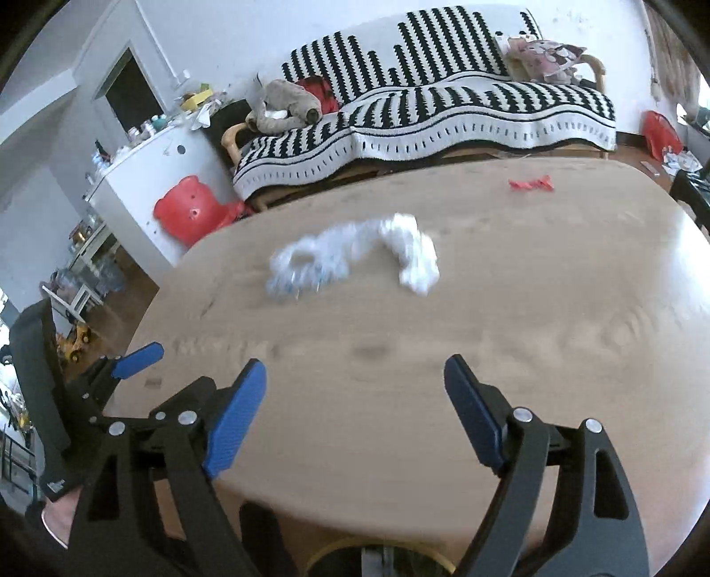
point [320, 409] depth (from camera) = 241 mm
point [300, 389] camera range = 263 mm
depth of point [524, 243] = 283 mm
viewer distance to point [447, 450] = 179 mm
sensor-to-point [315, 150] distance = 928 mm
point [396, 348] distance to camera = 259 mm
